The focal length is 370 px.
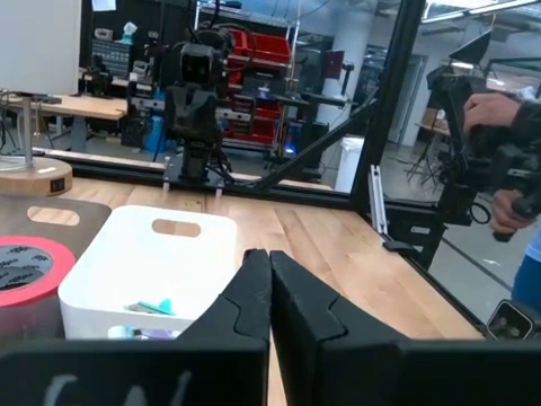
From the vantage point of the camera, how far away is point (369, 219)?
2.649 ft

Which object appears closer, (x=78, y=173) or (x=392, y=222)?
(x=78, y=173)

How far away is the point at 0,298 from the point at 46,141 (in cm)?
374.7

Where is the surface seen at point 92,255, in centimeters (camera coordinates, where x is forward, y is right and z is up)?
(30.1, -15.3, -4.5)

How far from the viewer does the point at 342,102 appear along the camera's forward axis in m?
4.37

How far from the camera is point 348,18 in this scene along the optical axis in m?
4.40

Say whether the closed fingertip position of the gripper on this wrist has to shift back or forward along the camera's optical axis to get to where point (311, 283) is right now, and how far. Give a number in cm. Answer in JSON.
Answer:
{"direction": "back", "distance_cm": 2.8}

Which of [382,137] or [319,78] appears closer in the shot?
[382,137]

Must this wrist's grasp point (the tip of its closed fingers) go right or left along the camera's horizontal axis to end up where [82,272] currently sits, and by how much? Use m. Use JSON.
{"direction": "left", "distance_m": 0.149}

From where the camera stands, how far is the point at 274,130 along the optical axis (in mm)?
4983

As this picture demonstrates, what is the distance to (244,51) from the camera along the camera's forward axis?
180.58 inches

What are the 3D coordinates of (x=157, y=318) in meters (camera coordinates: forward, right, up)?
(0.243, -0.078, -0.079)

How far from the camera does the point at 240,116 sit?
0.54m

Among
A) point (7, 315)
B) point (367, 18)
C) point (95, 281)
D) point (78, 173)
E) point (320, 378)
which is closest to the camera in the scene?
point (320, 378)

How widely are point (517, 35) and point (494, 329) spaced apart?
5.63m

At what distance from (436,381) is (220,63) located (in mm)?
551

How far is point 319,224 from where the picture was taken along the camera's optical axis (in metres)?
0.72

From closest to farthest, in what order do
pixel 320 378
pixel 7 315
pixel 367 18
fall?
1. pixel 320 378
2. pixel 7 315
3. pixel 367 18

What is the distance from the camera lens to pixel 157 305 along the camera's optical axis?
0.36 metres

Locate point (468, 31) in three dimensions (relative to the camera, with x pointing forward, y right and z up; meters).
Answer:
(5.184, 2.662, 2.330)

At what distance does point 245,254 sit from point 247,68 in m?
4.66

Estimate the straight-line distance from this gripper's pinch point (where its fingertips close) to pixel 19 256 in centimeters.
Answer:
31.9

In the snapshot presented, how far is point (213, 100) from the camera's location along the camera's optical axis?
1.656 feet

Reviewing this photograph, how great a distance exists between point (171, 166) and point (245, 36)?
4.25 meters

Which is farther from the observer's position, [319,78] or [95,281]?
[319,78]

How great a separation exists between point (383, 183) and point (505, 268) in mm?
2847

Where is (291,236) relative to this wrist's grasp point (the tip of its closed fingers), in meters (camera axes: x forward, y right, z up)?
(0.522, 0.034, -0.037)
